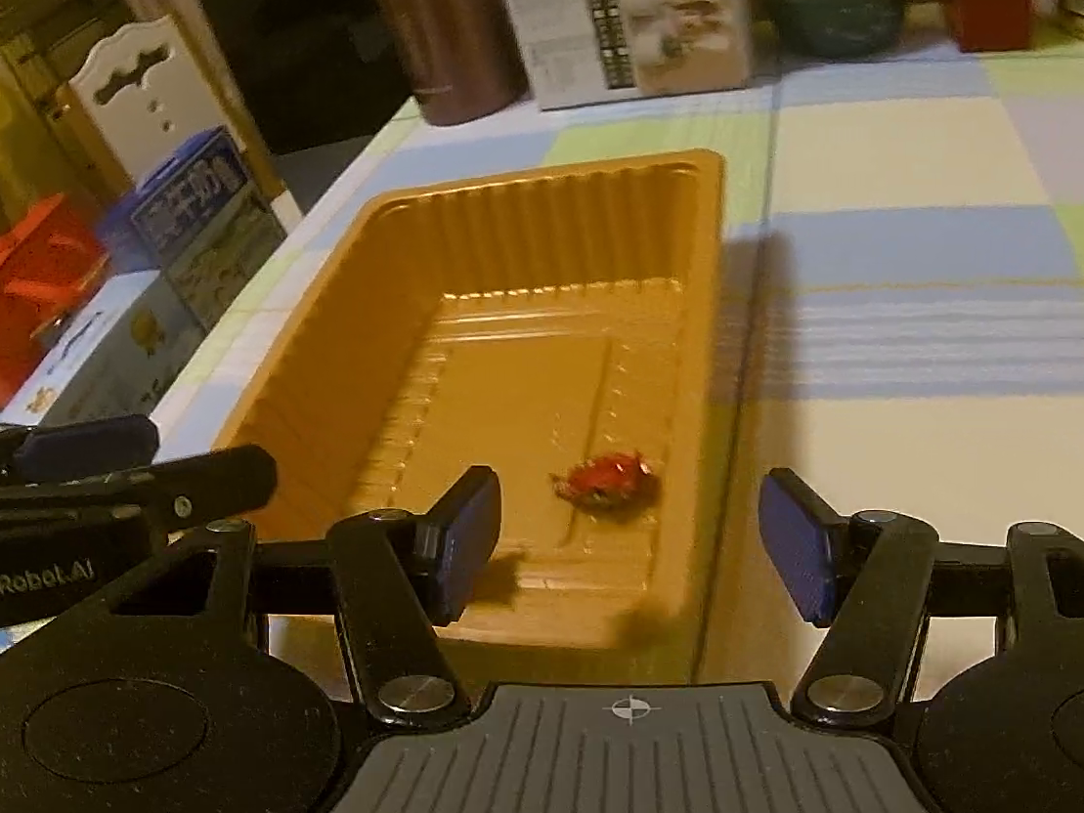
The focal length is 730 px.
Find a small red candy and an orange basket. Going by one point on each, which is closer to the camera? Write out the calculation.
Small red candy: at (618, 480), depth ≈ 28.5 cm
Orange basket: at (525, 325), depth ≈ 40.7 cm
Compare the depths: 28.5 < 40.7
Closer to the camera: small red candy
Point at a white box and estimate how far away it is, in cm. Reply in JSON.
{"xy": [628, 8], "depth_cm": 55.0}
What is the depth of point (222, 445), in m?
0.282
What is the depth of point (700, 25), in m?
0.551
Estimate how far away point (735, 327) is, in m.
0.366
